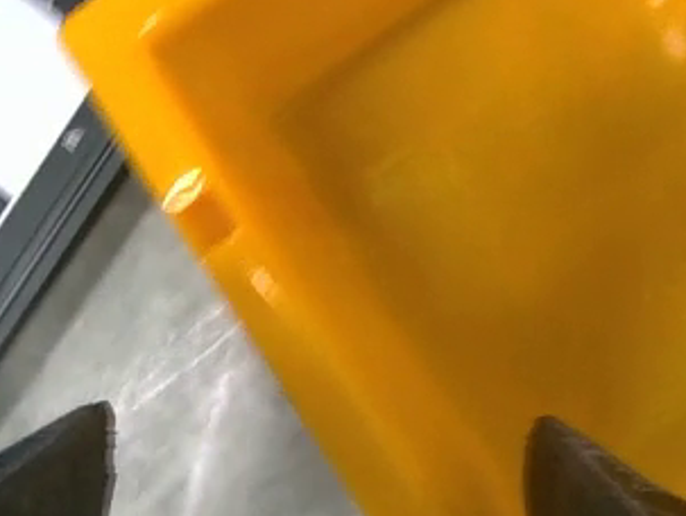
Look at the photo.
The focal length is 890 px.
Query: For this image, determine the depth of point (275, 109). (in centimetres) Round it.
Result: It's roughly 19cm from the lens.
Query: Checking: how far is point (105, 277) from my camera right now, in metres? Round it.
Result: The depth is 0.21m.
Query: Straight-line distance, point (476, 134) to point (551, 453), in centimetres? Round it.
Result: 9cm
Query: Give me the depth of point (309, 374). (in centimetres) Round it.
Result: 12cm, roughly.
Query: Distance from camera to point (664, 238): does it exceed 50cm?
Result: Nope
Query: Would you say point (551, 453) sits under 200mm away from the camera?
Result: Yep
